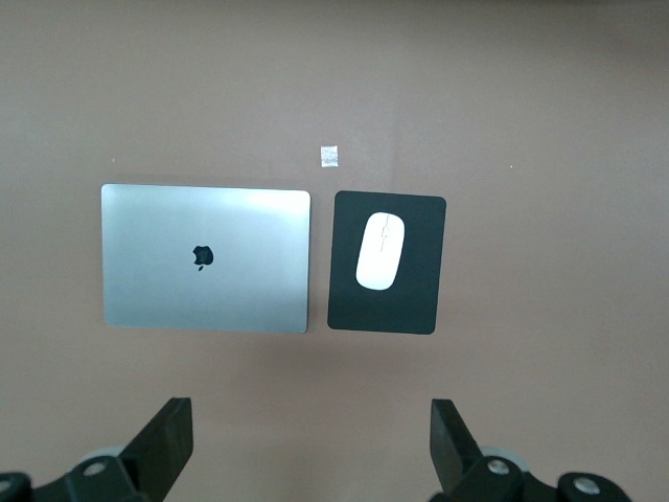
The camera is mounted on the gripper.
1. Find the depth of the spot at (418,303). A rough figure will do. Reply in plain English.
I'd estimate 61 centimeters.
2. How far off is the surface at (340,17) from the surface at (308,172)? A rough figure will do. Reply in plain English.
Around 22 centimeters.
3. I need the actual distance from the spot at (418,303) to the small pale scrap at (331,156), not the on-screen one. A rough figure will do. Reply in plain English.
It's about 25 centimeters.
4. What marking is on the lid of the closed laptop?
There is a dark apple logo with a bite taken out of it.
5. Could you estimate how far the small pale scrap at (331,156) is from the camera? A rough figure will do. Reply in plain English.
Close to 59 centimeters.
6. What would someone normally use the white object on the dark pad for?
It is a computer mouse, used to move a pointer and click on things on a screen.
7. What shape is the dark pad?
A rectangle with rounded corners.
